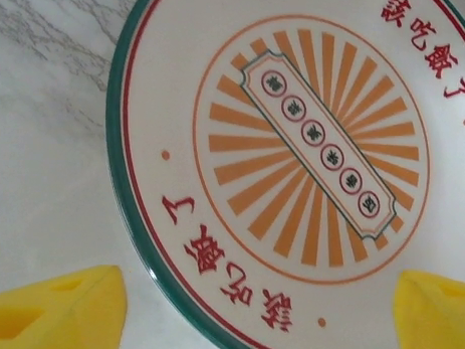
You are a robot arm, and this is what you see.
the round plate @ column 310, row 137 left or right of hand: right
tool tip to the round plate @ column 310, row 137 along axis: 9.5 cm
